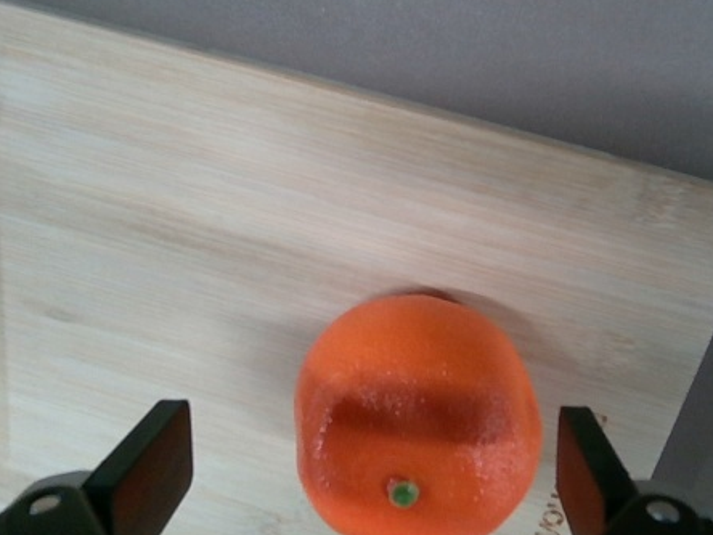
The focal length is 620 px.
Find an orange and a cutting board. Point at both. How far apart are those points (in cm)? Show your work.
Orange: at (418, 421), depth ≈ 16.5 cm
Cutting board: at (187, 206), depth ≈ 21.3 cm
Difference in the image plane ≈ 9.7 cm
Depth difference = 21.3 - 16.5 = 4.8 cm
Total distance = √(difference in the image plane² + depth difference²) = √(9.7² + 4.8²) = 10.8 cm
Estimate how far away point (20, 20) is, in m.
0.203
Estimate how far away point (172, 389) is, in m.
0.234
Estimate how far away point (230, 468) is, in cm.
24.1
